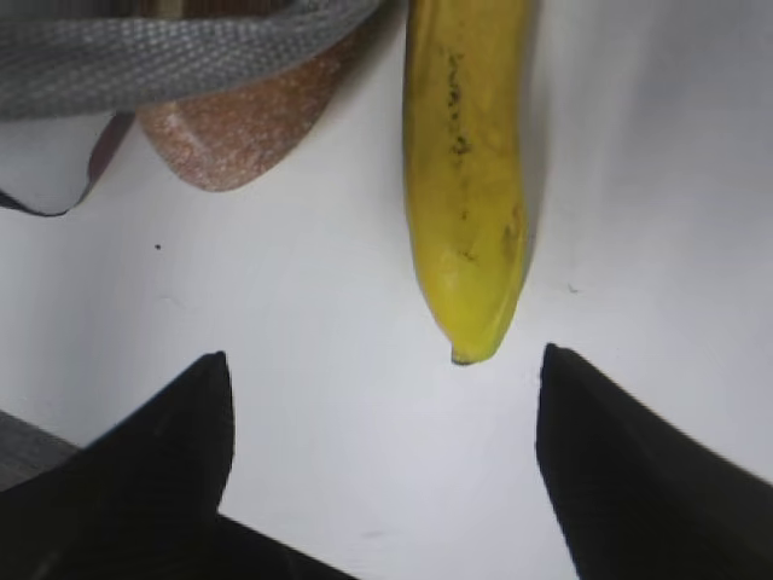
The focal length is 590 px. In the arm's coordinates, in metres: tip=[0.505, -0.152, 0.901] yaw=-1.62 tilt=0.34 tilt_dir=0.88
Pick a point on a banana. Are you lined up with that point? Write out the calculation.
Banana: pixel (465, 169)
Going straight down, the gripper lands at: (441, 295)
Error right in the picture: about 0.006 m
Error up in the picture: about 0.040 m
Picture right, in the arm's axes = (cos(yaw), sin(yaw)) = (cos(-1.62), sin(-1.62)) = (-0.049, -0.999)
Picture up, in the arm's axes = (-sin(yaw), cos(yaw)) = (0.999, -0.049)
Move = error right * picture right + error up * picture up = 0.006 * (-0.049, -0.999) + 0.040 * (0.999, -0.049) = (0.040, -0.008) m
New position = tip + move = (0.505, -0.152) + (0.040, -0.008) = (0.545, -0.160) m
Length of the move = sqrt(0.040^2 + (-0.008)^2) = 0.041 m
Lined up (within 0.02 m)? 0.041 >= 0.02, so no
